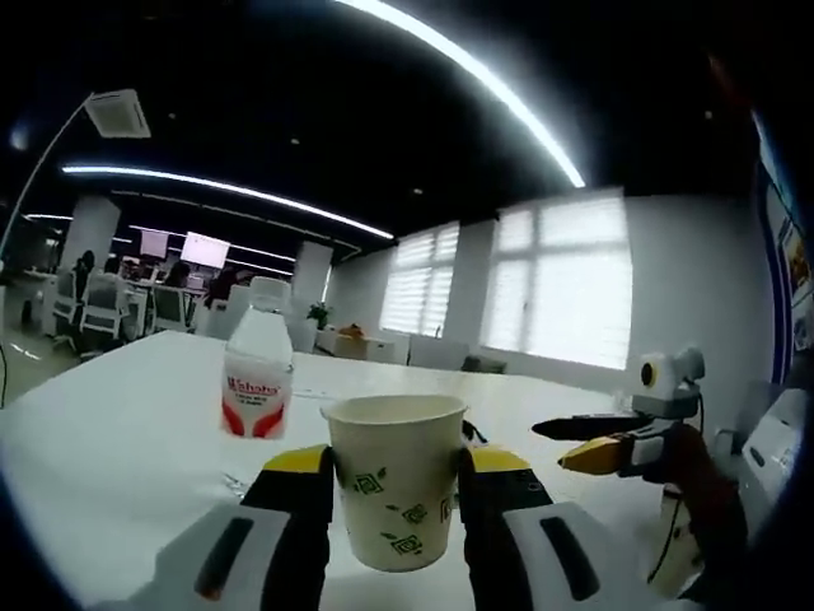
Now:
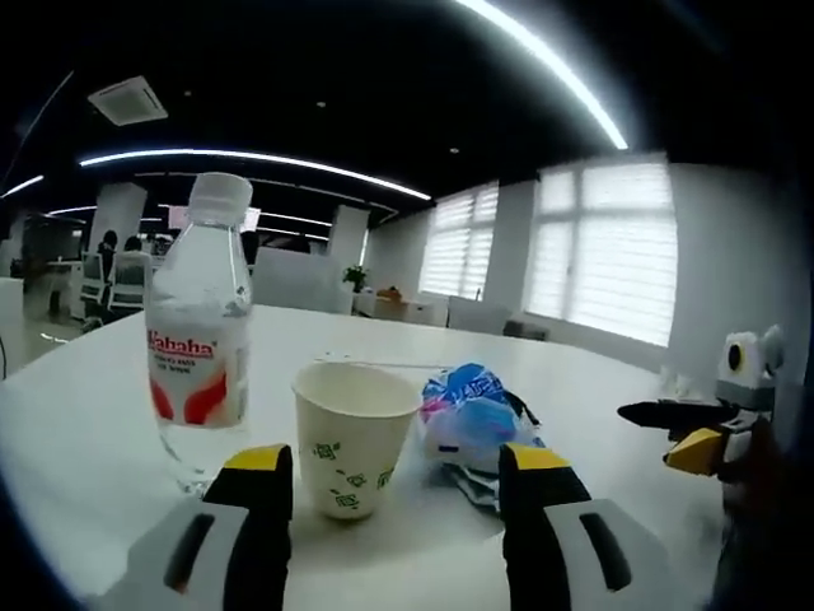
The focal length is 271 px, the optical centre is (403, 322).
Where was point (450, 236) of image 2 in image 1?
[411, 274]
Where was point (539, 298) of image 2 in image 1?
[498, 333]
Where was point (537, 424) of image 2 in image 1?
[486, 443]
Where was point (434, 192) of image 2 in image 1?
[396, 231]
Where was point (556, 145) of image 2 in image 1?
[517, 185]
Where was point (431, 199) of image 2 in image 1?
[394, 237]
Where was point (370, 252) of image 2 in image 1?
[333, 289]
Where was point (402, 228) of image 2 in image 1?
[364, 266]
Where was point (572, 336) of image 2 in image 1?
[530, 367]
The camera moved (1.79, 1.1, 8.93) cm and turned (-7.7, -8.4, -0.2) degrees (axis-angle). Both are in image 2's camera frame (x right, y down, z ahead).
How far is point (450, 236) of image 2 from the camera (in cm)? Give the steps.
In image 1: (411, 274)
Lens distortion: small
Without the rotation = (411, 274) rotated by (7.7, 8.4, 0.2) degrees = (453, 234)
Disparity in x = 453 − 450 = 3 px, too small to triangulate
Depth by eye ≈ 435.6 cm
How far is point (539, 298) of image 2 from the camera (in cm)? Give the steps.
In image 1: (498, 333)
Lens distortion: too large to triangulate
Depth by eye ≈ 271.9 cm
